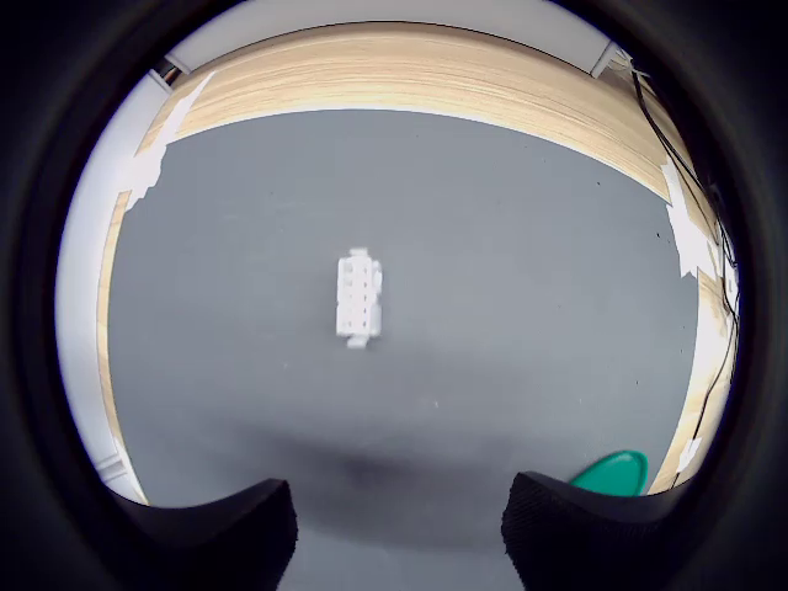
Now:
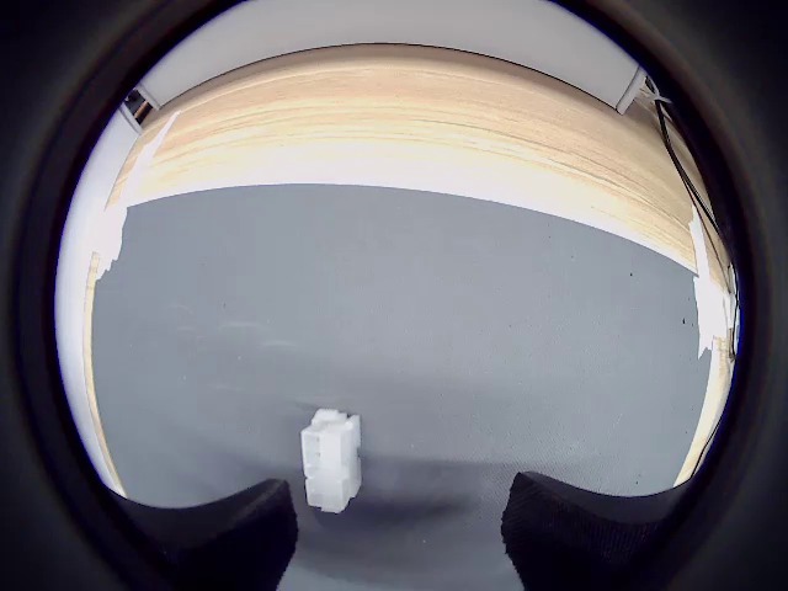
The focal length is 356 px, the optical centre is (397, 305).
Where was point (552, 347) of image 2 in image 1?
[535, 225]
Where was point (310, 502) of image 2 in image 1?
[337, 337]
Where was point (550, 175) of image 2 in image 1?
[528, 111]
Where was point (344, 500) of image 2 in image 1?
[368, 333]
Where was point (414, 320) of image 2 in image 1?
[424, 197]
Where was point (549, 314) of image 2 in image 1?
[531, 200]
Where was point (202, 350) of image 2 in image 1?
[241, 235]
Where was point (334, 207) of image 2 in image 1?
[362, 124]
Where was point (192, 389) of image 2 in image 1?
[226, 272]
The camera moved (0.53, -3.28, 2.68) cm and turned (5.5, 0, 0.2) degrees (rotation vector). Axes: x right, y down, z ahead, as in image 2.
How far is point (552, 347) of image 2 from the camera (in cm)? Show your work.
Match in image 1: (535, 225)
Lens distortion: too large to triangulate
Depth: about 9.9 cm
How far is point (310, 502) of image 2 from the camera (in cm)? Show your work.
Match in image 1: (337, 337)
Lens distortion: too large to triangulate
Depth: about 7.3 cm
